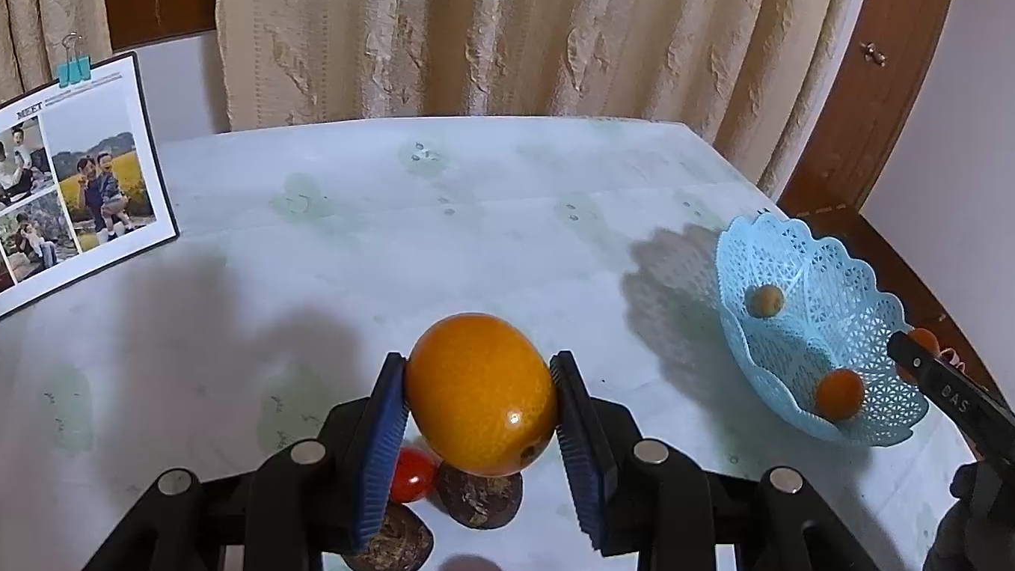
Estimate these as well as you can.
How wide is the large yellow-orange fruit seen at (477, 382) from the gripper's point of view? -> 1.3 inches
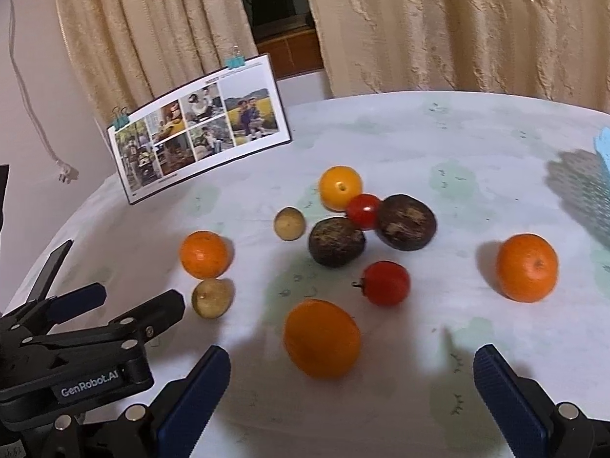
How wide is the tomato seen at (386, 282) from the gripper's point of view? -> 1.1 inches
